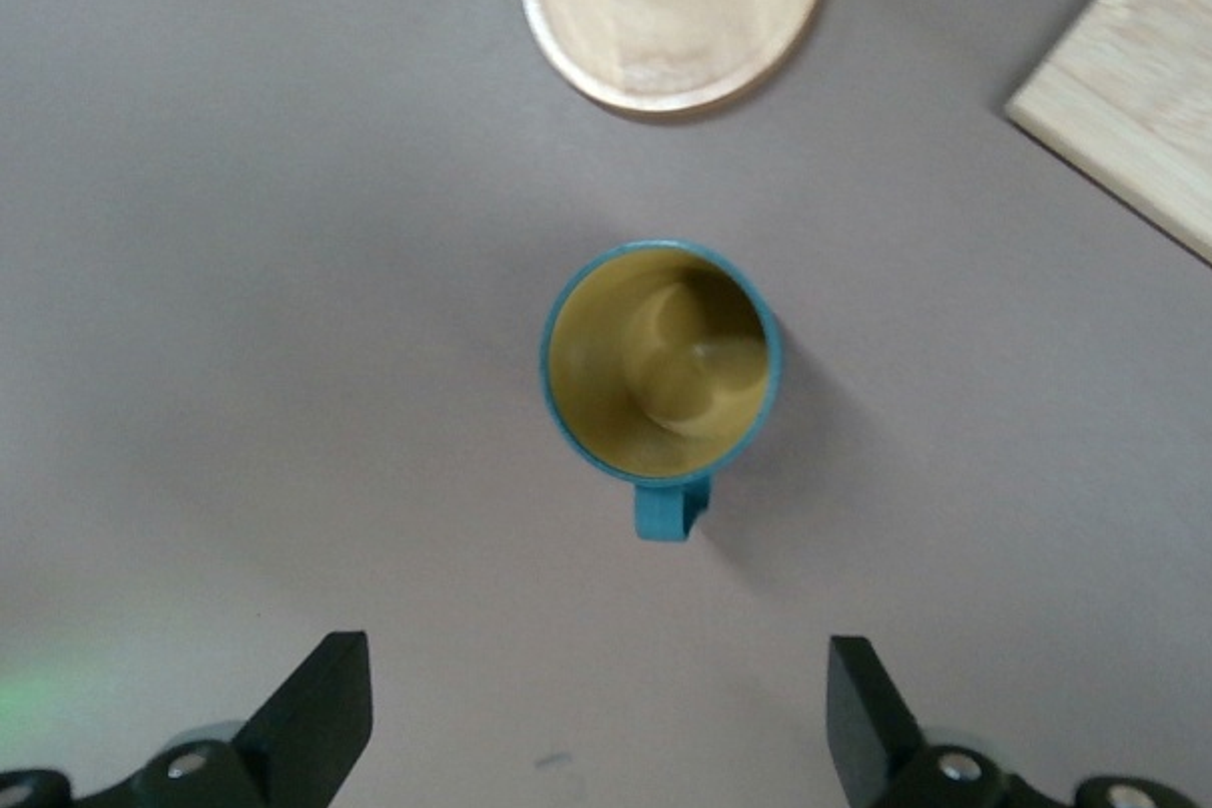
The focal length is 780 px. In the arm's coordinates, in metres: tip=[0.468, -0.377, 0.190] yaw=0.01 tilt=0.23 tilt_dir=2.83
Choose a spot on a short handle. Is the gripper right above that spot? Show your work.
Short handle: at (672, 508)
Where the gripper would land: (718, 513)
Error right in the picture ≈ -0.005 m
Error up in the picture ≈ 0.017 m
Picture right, in the arm's axes = (cos(yaw), sin(yaw)) = (cos(0.01), sin(0.01)) = (1.000, 0.010)
Picture up, in the arm's axes = (-sin(yaw), cos(yaw)) = (-0.010, 1.000)
Move = error right × picture right + error up × picture up = -0.005 × (1.000, 0.010) + 0.017 × (-0.010, 1.000) = (-0.005, 0.017) m
New position = tip + move = (0.468, -0.377) + (-0.005, 0.017) = (0.463, -0.360) m
Distance to move = √((-0.005)² + 0.017²) = 0.018 m
Lined up (within 0.02 m)? 0.018 < 0.02, so yes
